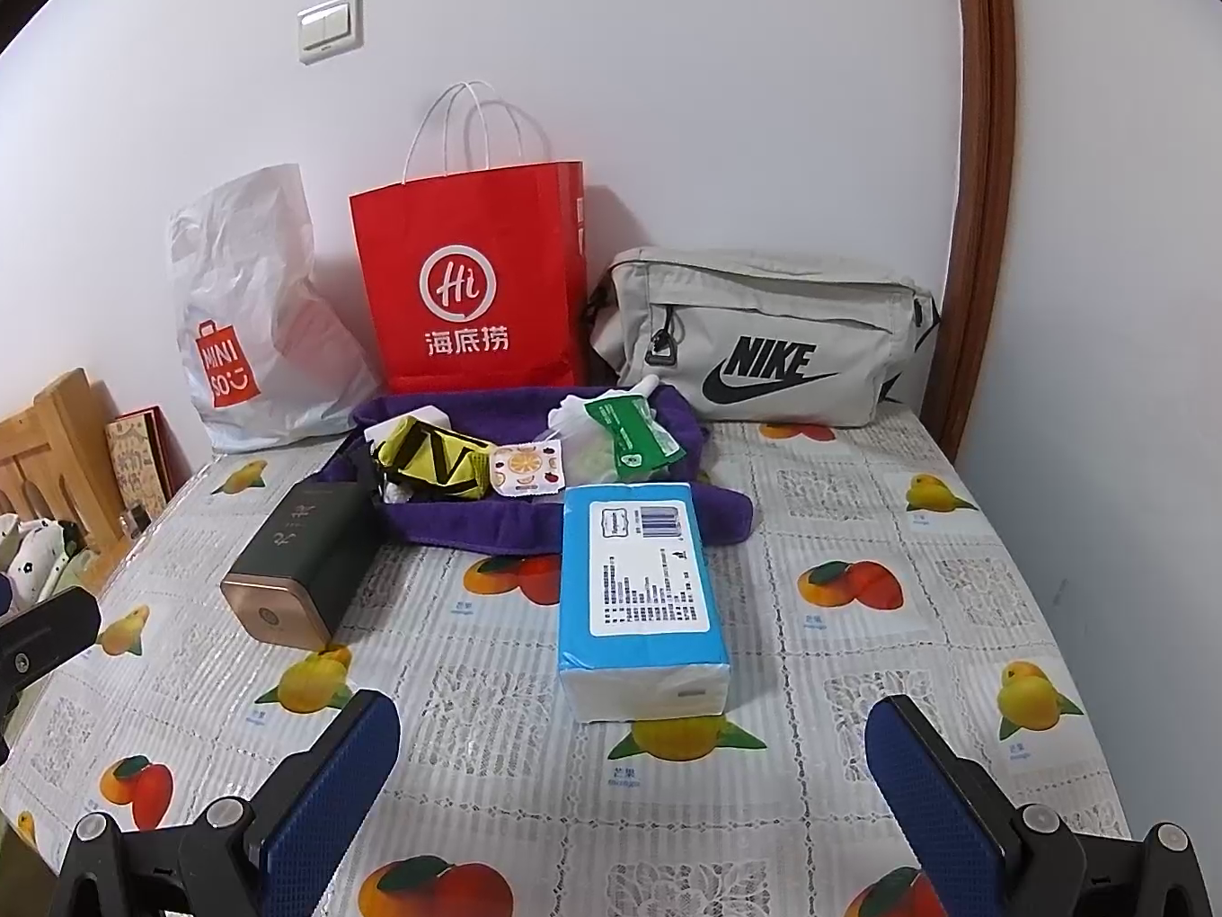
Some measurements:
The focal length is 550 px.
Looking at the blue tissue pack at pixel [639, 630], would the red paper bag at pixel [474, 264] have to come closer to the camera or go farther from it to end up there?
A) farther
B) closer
B) closer
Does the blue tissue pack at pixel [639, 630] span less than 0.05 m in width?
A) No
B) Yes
A) No
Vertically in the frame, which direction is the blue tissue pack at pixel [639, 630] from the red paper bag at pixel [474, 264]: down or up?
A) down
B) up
A) down
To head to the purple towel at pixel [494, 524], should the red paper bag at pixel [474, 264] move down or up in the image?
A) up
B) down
B) down
